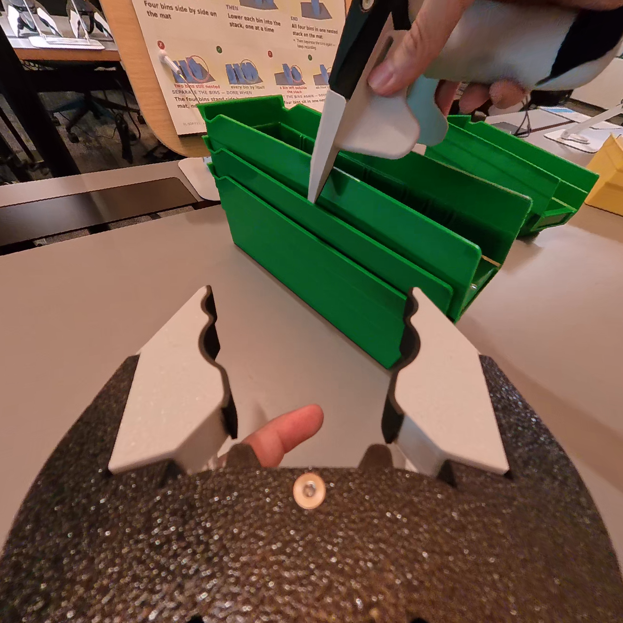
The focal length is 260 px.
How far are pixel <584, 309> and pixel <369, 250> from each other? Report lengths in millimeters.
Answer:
376 millimeters.
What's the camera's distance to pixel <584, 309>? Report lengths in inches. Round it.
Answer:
14 inches.
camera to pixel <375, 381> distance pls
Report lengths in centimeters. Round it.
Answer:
25 centimeters.
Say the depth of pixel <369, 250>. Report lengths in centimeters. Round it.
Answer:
19 centimeters.
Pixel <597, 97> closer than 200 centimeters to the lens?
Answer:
No.
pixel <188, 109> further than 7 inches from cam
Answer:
Yes.
